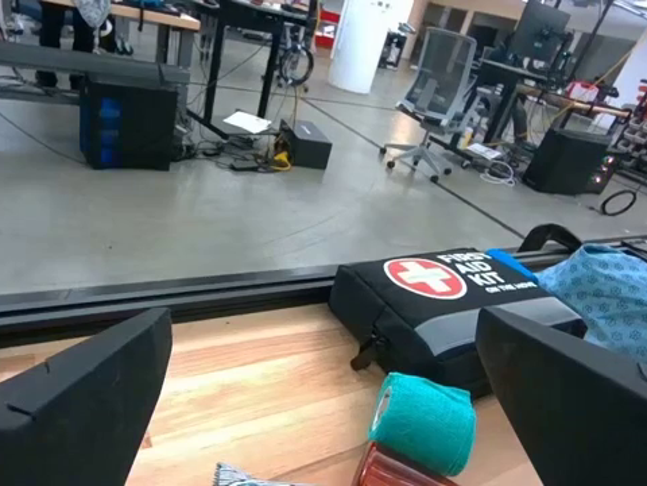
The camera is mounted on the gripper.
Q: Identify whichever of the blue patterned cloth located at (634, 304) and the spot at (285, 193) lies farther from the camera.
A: The spot at (285, 193).
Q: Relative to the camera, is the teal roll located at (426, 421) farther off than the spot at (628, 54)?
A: No.
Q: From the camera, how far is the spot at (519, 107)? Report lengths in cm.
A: 459.5 centimeters.
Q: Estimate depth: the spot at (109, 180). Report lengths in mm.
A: 2367 millimeters.
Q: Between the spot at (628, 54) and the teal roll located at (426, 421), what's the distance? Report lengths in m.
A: 5.880 meters.
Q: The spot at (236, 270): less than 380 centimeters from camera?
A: Yes.
